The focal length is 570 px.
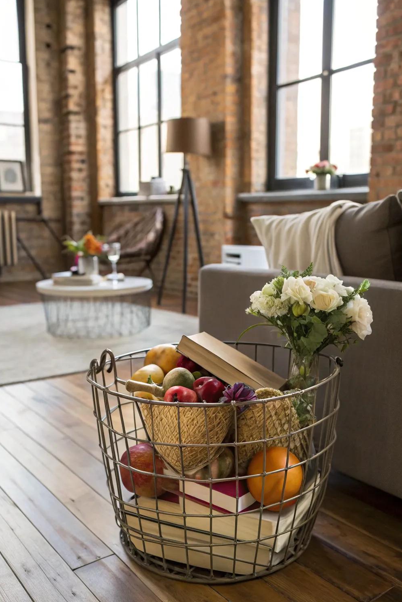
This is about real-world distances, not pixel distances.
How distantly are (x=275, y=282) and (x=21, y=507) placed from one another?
92 cm

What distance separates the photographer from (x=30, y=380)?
107 inches

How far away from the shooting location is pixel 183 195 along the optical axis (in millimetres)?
5577

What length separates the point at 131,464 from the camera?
4.04 feet

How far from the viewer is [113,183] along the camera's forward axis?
704 centimetres

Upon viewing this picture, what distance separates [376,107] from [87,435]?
2731 millimetres

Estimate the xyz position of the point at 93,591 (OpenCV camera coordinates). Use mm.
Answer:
(-220, 596, 1168)

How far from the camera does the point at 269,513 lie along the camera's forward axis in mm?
1180

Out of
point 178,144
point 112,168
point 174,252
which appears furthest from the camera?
point 112,168

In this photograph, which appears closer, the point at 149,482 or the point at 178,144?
the point at 149,482

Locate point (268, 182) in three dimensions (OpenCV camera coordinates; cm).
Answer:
(59, -103, 497)

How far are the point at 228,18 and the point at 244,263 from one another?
210cm

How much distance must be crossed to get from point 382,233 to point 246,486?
2.56ft

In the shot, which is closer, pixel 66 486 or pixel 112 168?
pixel 66 486

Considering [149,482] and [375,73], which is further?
[375,73]

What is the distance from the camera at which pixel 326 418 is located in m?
1.14

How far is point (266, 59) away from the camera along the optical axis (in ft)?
15.7

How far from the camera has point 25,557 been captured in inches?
50.8

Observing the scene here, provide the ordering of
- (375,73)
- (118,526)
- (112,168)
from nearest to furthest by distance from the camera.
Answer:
(118,526)
(375,73)
(112,168)

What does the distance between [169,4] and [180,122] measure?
1918 millimetres

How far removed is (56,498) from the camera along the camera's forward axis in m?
1.57

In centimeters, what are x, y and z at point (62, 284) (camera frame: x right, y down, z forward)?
(-90, -11, 370)

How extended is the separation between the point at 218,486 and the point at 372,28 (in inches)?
151
